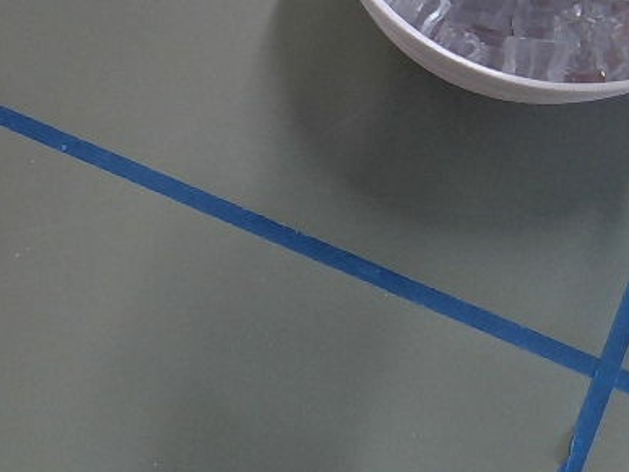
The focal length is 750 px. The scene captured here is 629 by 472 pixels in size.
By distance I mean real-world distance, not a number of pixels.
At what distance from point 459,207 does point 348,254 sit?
5.9 cm

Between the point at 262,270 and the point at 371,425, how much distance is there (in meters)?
0.089

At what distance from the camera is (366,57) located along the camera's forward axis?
0.382m

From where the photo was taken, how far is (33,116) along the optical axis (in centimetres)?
38.3

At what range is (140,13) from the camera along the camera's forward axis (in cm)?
38.9

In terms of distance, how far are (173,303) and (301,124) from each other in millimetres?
110

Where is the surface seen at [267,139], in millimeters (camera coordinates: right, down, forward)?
(-24, -49, 378)

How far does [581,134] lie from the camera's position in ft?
1.225

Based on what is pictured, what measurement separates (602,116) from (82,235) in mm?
266

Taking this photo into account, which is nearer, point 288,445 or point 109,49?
point 288,445

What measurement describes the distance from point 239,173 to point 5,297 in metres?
0.131

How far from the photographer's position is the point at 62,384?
14.35 inches

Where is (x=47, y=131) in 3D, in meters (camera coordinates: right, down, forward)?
(-0.137, -0.054, 0.382)

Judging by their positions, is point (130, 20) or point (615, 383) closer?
point (615, 383)

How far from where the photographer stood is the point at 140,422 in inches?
14.22

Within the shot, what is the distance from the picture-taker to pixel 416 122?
14.83 inches

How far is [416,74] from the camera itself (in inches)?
14.96

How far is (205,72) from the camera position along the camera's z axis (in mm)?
383

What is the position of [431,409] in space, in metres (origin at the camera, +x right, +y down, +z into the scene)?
(0.055, 0.081, 0.358)

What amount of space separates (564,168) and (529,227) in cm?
3.5

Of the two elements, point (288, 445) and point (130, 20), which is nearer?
point (288, 445)
